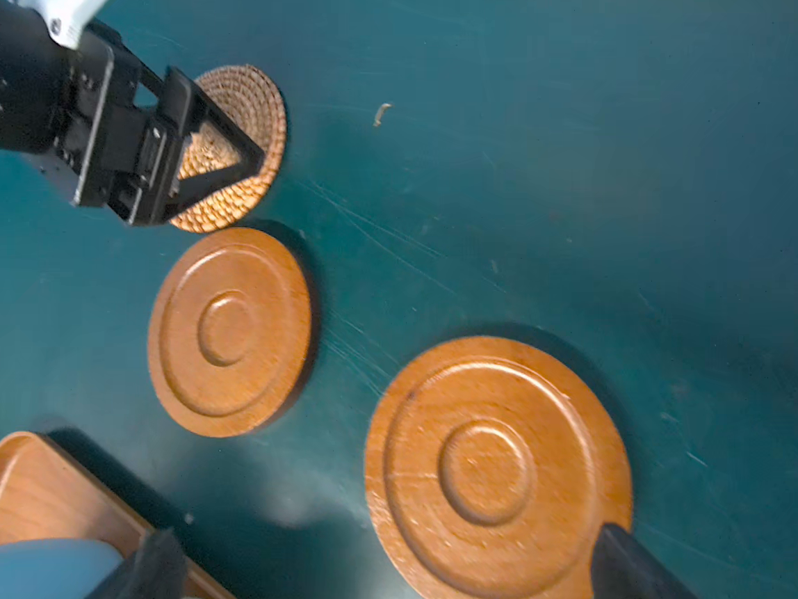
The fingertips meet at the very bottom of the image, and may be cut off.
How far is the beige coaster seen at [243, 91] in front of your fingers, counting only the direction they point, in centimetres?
~25.5 centimetres
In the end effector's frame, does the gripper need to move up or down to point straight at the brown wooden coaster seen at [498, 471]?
down
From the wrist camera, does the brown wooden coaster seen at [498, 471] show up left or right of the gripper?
right
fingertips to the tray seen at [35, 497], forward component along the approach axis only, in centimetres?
~14.7 centimetres
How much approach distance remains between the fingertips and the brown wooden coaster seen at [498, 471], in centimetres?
~8.3 centimetres
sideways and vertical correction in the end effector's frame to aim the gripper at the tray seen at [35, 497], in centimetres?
21.1 centimetres left, 15.5 centimetres down
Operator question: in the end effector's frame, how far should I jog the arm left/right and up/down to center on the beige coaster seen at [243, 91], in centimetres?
7.9 centimetres left, 5.8 centimetres up
